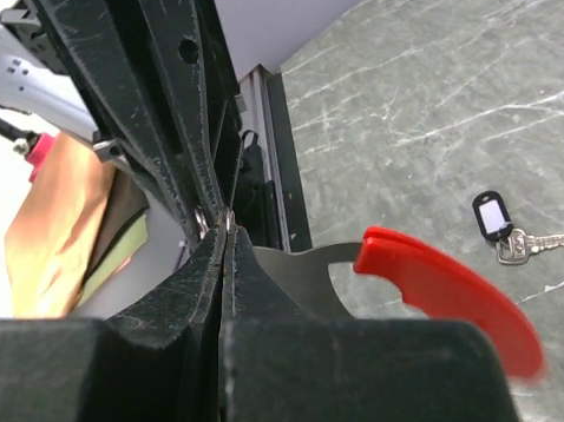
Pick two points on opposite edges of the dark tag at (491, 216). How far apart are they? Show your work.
True size ≈ 2.1 cm
Edge pixels: (478, 222), (506, 210)
Apparent size = √((506 - 478)² + (222 - 210)²) = 30 px
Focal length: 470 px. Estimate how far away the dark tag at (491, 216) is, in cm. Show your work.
Distance from the camera = focal length × true size / apparent size = 470 × 2.1 / 30 = 32.9 cm
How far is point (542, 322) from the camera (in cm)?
29.1
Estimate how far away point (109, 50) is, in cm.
17.5
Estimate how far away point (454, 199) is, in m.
0.39
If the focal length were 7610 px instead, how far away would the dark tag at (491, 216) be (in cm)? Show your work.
Distance from the camera = focal length × true size / apparent size = 7610 × 2.1 / 30 = 532.7 cm
